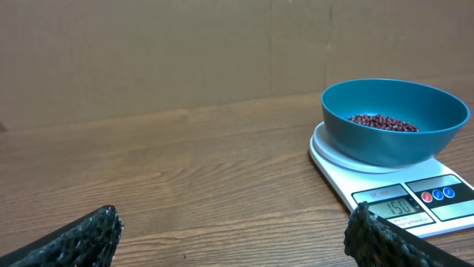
Q: lateral offset of the white scale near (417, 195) from the end effector's fingertips. (in centimeters) Reply in plain English.
Compared with the fingertips, the white scale sits off to the side by 21.2 cm to the right.

How much left-right adjustment before the fingers are lined up with the bowl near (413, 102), in centimeters? Reply in plain English.
The left/right displacement of the bowl relative to the tool tip is 26.0 cm to the right.

How far ahead of the fingertips is the bowl, measured along the gripper's pointing direction, in centimeters? Reply in plain English.
Moving straight along its axis, the tool tip reaches the level of the bowl after 26.8 cm.

For the next grasp on the display, shift left or shift right? Reply in plain English.
With respect to the fingers, the display is located on the right.

Would a 10 cm advance of the TCP along its approach vector fall short of the white scale? (Y/N)
Y

